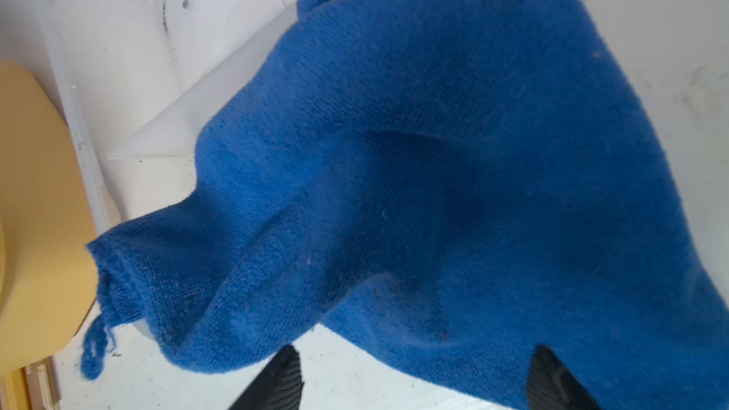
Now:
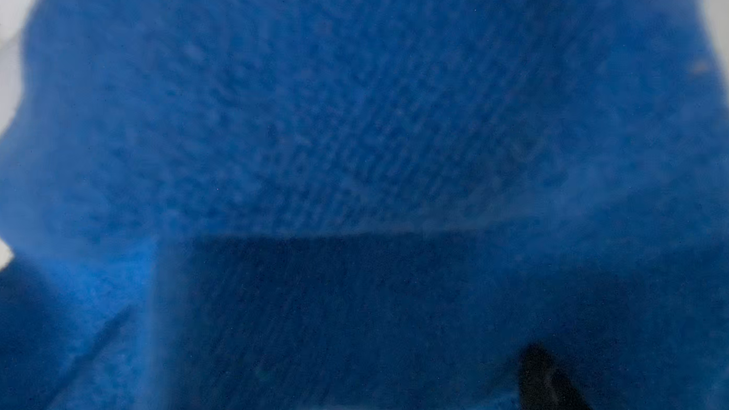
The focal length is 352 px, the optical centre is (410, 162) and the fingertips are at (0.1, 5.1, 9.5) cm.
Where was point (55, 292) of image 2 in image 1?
[223, 211]
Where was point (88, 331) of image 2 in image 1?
[248, 231]
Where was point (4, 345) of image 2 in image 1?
[197, 238]
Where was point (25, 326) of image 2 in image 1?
[206, 230]
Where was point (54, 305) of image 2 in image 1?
[222, 219]
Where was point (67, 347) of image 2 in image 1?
[234, 242]
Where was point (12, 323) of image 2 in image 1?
[199, 227]
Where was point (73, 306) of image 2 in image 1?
[236, 219]
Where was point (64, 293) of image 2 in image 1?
[230, 211]
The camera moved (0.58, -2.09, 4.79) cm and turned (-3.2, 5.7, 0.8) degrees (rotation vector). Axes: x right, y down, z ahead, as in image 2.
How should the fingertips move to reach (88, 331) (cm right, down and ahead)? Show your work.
In image 1: (248, 231)
Lens distortion: small
Without the rotation = (248, 231) rotated by (3.2, -5.7, -0.8) degrees = (206, 216)
Parallax in x = 206 - 88 = 118 px
Pixels from centre = 206 - 410 = -204 px
Depth = (focal length * move right - pixels from centre * move ahead) / parallax = (352 * 0.58 - (-204) * 4.79) / 118 = (204.16 - (-977.16)) / 118 = 1181.32 / 118 = 10.0 cm
Right of the camera: about -9.2 cm
Down from the camera: about 4.5 cm
Offset = (right, down, depth) - fingertips = (-9.2, 4.5, 10.0) - (0.1, 5.1, 9.5) = (-9.3, -0.6, 0.5) cm
Would closing now pinch that exact spot? no
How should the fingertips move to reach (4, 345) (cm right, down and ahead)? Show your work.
In image 1: (197, 238)
Lens distortion: small
Without the rotation = (197, 238) rotated by (3.2, -5.7, -0.8) degrees = (150, 225)
Parallax in x = 150 - 4 = 146 px
Pixels from centre = 150 - 410 = -260 px
Depth = (focal length * move right - pixels from centre * move ahead) / parallax = (352 * 0.58 - (-260) * 4.79) / 146 = (204.16 - (-1245.4)) / 146 = 1449.56 / 146 = 9.9 cm
Right of the camera: about -11.5 cm
Down from the camera: about 4.8 cm
Offset = (right, down, depth) - fingertips = (-11.5, 4.8, 9.9) - (0.1, 5.1, 9.5) = (-11.6, -0.3, 0.4) cm
Would closing now pinch that exact spot? no
